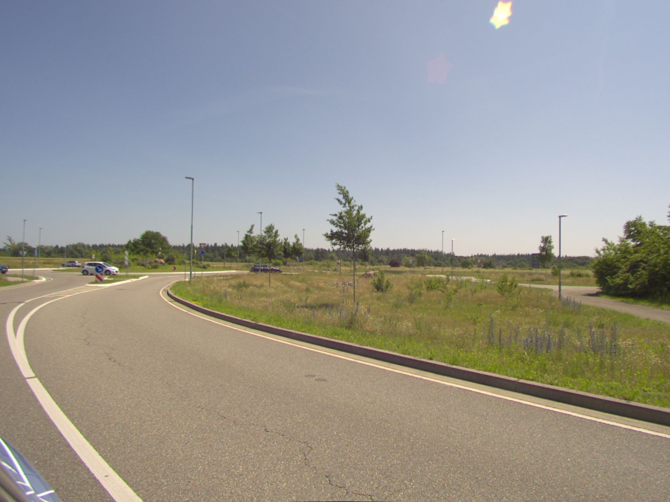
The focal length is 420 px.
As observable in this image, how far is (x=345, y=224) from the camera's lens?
1903 centimetres

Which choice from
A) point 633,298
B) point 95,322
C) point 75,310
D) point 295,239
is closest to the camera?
point 95,322

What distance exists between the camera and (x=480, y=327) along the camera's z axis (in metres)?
12.6

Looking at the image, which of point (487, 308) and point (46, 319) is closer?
point (46, 319)

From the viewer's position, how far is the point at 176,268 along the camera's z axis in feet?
190

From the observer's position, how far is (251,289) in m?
27.8

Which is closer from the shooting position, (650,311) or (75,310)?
(75,310)

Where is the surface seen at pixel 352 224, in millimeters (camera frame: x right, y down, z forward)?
(794, -1192, 18930)

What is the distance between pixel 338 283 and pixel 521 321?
75.9 feet

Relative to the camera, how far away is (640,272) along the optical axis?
89.7 ft

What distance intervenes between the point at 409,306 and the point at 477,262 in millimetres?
46980

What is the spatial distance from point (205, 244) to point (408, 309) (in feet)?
118

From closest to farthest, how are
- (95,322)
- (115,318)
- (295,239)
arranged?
(95,322) → (115,318) → (295,239)

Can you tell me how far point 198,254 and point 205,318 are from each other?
3717 centimetres

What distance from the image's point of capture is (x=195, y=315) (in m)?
14.5

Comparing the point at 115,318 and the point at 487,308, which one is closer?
the point at 115,318

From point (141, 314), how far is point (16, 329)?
448 cm

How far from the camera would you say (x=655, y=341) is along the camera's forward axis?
1083 cm

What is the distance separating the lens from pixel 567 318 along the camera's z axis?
15.3 m

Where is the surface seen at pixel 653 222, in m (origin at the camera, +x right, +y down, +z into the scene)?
(25.97, -2.27, 33.56)

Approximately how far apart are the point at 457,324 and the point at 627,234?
29659mm

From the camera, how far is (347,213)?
18794 mm

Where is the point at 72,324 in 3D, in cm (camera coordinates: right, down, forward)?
(-690, 187, 1110)
